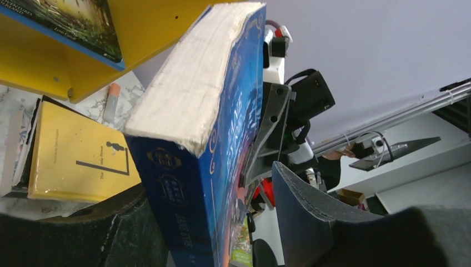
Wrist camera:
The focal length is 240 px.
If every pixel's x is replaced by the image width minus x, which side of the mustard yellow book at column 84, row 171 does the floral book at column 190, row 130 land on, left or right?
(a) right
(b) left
b

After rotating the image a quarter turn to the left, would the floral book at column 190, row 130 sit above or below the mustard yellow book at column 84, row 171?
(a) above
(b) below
a

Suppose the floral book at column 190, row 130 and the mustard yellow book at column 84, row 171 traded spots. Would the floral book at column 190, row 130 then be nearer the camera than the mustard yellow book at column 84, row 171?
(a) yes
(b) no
b

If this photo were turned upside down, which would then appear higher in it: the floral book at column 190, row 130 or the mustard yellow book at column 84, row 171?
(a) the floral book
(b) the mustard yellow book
b

